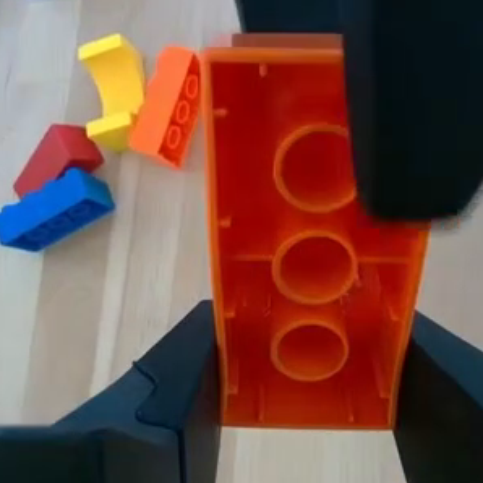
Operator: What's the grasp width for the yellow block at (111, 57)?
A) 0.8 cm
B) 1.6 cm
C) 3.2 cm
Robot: C
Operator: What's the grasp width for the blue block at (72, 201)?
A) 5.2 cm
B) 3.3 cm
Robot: B
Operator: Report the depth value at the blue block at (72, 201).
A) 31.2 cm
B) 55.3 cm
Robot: A
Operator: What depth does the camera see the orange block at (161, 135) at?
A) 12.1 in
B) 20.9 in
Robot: A
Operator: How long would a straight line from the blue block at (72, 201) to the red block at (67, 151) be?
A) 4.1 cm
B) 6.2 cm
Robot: A
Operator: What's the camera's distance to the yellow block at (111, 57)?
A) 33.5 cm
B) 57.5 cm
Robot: A
